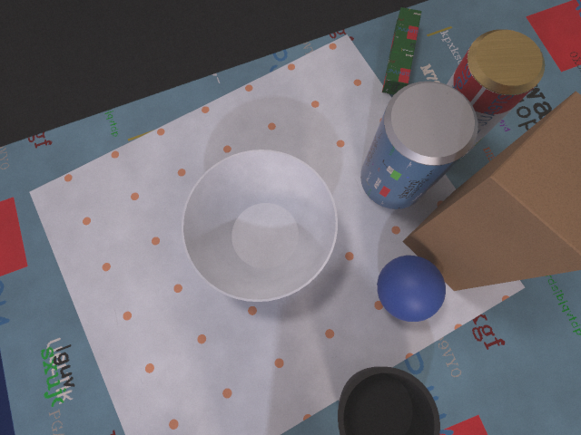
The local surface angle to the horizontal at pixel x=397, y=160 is 90 degrees.
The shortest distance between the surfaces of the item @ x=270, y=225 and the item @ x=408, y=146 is 42 mm.
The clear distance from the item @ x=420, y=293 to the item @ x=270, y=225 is 51 mm.
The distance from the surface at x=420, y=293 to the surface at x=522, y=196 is 132 mm.
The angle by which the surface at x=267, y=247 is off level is 0 degrees.
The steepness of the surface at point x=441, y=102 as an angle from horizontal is 0 degrees.
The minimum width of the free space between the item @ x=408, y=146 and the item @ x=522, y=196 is 17 mm.
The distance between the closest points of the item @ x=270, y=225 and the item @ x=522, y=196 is 67 mm.
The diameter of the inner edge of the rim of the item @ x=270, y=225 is 128 mm.
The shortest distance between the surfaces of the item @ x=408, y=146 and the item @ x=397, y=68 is 61 mm.
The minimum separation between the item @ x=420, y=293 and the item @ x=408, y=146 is 49 mm.
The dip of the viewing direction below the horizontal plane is 76 degrees.
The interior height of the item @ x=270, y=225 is 54 mm.
